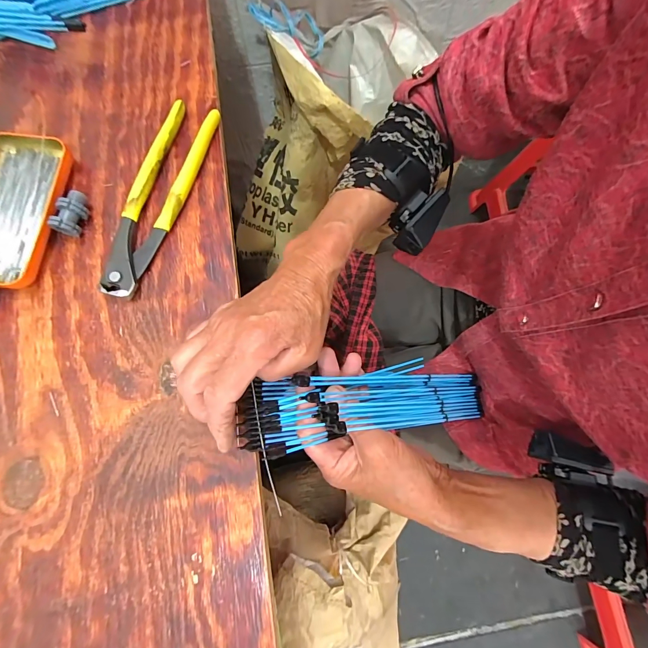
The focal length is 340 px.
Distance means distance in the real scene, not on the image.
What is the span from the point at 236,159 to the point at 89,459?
1022 millimetres

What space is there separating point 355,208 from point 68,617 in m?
0.38

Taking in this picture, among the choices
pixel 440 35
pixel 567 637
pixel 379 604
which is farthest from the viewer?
pixel 567 637

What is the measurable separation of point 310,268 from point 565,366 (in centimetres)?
23.3

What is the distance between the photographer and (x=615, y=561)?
0.890 feet

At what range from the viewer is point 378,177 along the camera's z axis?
0.944 ft

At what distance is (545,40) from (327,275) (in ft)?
0.68

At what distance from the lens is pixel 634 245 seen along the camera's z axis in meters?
0.20

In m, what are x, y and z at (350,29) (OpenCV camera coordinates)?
(0.043, -0.486, 0.553)

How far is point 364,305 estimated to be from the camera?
19.24 inches

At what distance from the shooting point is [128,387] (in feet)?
0.92

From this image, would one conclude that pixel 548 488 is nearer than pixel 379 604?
Yes

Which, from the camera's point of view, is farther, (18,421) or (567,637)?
(567,637)

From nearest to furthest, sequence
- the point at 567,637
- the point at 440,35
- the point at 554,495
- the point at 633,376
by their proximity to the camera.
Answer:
1. the point at 633,376
2. the point at 554,495
3. the point at 440,35
4. the point at 567,637

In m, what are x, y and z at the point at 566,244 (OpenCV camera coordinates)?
(0.180, -0.059, 0.249)

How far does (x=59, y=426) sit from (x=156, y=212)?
202 millimetres

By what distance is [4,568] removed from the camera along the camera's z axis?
251 millimetres

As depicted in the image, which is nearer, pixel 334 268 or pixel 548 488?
pixel 334 268

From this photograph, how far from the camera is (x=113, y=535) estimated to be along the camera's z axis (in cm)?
25.6

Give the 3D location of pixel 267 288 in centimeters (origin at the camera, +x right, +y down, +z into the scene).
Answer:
(-4.3, -2.7, 25.7)

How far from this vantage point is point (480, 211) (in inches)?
44.42

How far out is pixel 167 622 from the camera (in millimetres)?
243

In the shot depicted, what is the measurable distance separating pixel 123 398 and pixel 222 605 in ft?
0.57
